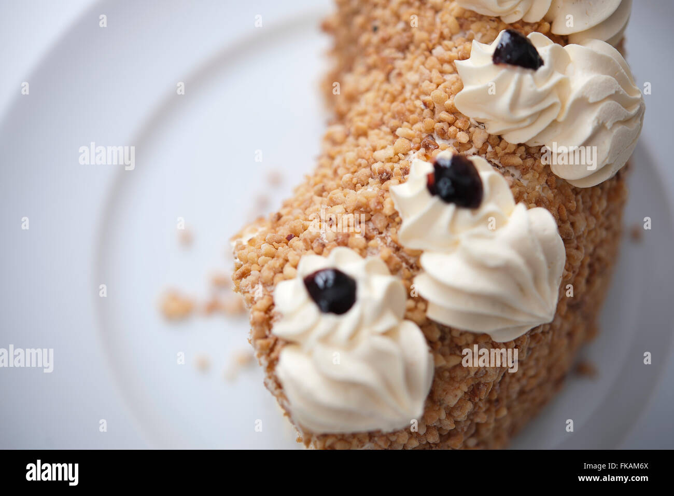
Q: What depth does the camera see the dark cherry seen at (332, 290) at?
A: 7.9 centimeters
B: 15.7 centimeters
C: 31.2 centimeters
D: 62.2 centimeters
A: B
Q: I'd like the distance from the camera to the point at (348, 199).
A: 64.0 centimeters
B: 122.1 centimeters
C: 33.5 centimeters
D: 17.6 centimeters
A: D
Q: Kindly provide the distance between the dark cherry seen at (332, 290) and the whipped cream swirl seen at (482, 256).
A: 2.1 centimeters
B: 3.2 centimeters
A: B
